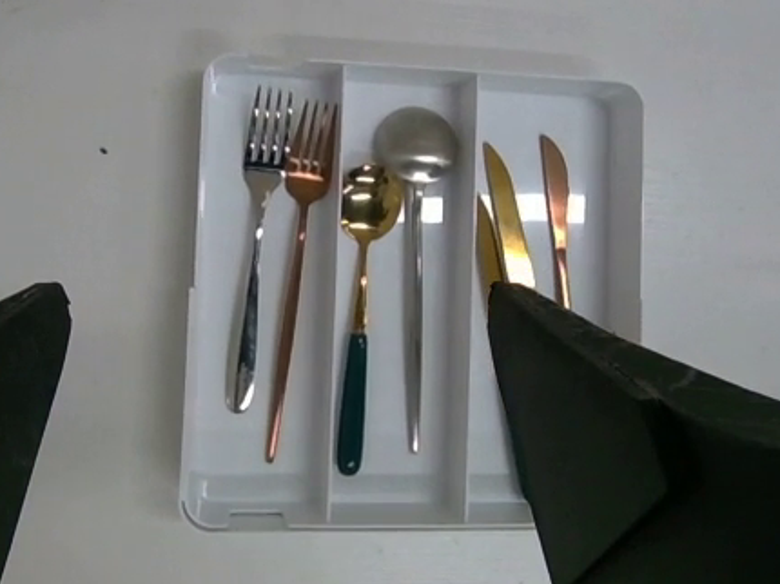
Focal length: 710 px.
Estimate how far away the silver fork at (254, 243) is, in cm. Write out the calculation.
Physical span ≈ 19.1 cm
Edge pixels: (232, 410), (274, 94)
Span in pixels = √((274 − 232)² + (410 − 94)²) = 319 px
Distance = focal length × physical span ÷ span in pixels = 710 × 19.1 ÷ 319 = 42.5 cm
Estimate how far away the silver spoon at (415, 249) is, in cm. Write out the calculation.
Physical span ≈ 21.0 cm
Edge pixels: (415, 107), (415, 452)
Span in pixels = 452 − 107 = 345 px
Distance = focal length × physical span ÷ span in pixels = 710 × 21.0 ÷ 345 = 43.2 cm
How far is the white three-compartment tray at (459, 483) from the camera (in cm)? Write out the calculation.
Physical span ≈ 27.0 cm
Edge pixels: (400, 526), (430, 68)
Span in pixels = √((430 − 400)² + (526 − 68)²) = 459 px
Distance = focal length × physical span ÷ span in pixels = 710 × 27.0 ÷ 459 = 41.8 cm
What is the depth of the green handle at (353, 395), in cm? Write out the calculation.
Physical span ≈ 8.3 cm
Edge pixels: (347, 474), (358, 333)
Span in pixels = √((358 − 347)² + (474 − 333)²) = 141 px
Distance = focal length × physical span ÷ span in pixels = 710 × 8.3 ÷ 141 = 41.8 cm
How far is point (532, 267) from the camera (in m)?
0.45
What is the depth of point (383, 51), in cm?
44.6
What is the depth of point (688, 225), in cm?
46.3
